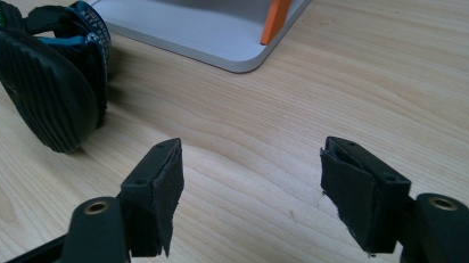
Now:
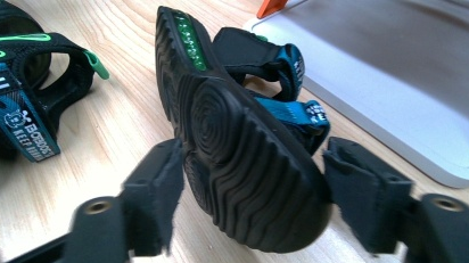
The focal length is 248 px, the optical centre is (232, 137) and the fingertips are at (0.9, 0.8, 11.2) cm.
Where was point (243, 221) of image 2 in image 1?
[47, 122]
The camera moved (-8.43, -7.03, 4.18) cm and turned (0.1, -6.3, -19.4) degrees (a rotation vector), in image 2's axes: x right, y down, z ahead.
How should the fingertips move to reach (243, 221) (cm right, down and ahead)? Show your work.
In image 1: (47, 122)
Lens distortion: small
Corrected for the turn = (47, 122) rotated by (-0.1, 6.3, 19.4) degrees = (100, 71)
Shift in y = 71 − 221 = -150 px
Pixels from centre = 71 − 137 = -66 px
Depth = (focal length × move down − pixels from centre × move ahead) / shift = (248 × (-7.03) − (-66) × 4.18) / (-150) = (-1743.44 − (-275.88)) / (-150) = -1467.56 / (-150) = 9.8 cm
Right of the camera = (x − centre x) × depth / focal length = (243 − 232) × 9.8 / 248 = 0.4 cm
Down from the camera = (y − centre y) × depth / focal length = (221 − 137) × 9.8 / 248 = 3.3 cm
Offset = (right, down, depth) − fingertips = (0.4, 3.3, 9.8) − (0.9, 0.8, 11.2) = (-0.5, 2.5, -1.4) cm
Would the fingertips close on that exact spot? no
